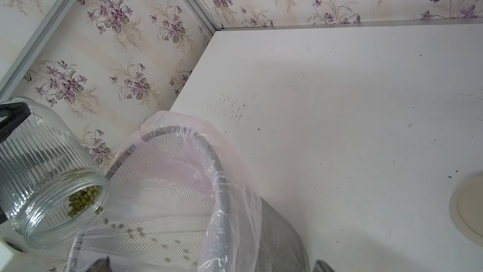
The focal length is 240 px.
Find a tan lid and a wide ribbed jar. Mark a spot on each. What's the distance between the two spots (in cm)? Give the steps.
Tan lid: at (480, 215), depth ≈ 29.6 cm
Wide ribbed jar: at (42, 175), depth ≈ 21.5 cm
Gap across the image ≈ 48.0 cm
Depth gap = 29.6 − 21.5 = 8.1 cm
Total distance = √(gap across the image² + depth gap²) = √(48.0² + 8.1²) = 48.7 cm
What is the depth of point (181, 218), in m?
0.406
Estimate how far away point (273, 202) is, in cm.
46.2
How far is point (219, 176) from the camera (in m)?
0.215
